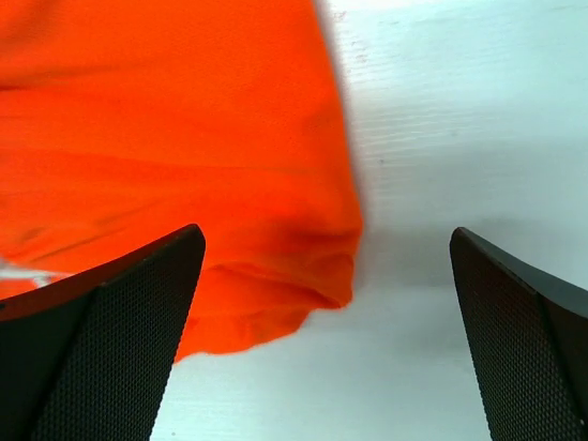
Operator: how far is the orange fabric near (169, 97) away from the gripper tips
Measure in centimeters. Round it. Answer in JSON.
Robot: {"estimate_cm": 12}
